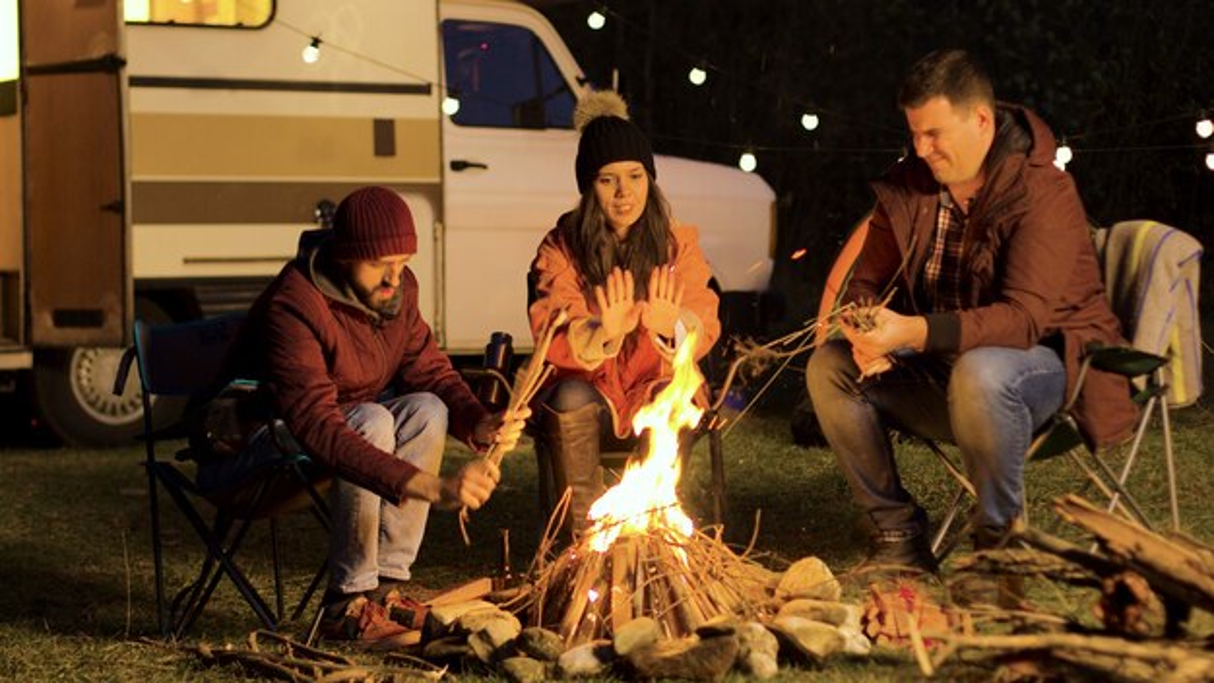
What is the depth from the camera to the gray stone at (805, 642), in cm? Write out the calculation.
Opposite edges: (767, 625), (843, 648)
Real span across the line of sight ≈ 16.5 cm
Span in the image = sqrt((843 - 767)^2 + (648 - 625)^2) = 79 px
Focal length ≈ 2170 px
Distance = focal length * real span / span in the image = 2170 * 16.5 / 79 = 453.2 cm
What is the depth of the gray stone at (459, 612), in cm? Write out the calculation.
Opposite edges: (434, 619), (497, 606)
Real span across the line of sight ≈ 14.4 cm
Span in the image = sqrt((497 - 434)^2 + (619 - 606)^2) = 64 px
Distance = focal length * real span / span in the image = 2170 * 14.4 / 64 = 488.2 cm
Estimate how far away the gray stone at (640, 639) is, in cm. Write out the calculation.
Opposite edges: (612, 646), (660, 625)
Real span across the line of sight ≈ 10.9 cm
Span in the image = sqrt((660 - 612)^2 + (646 - 625)^2) = 52 px
Distance = focal length * real span / span in the image = 2170 * 10.9 / 52 = 454.9 cm
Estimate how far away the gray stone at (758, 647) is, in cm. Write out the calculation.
Opposite edges: (758, 622), (758, 679)
Real span across the line of sight ≈ 11.7 cm
Span in the image = 679 - 622 = 57 px
Distance = focal length * real span / span in the image = 2170 * 11.7 / 57 = 445.4 cm
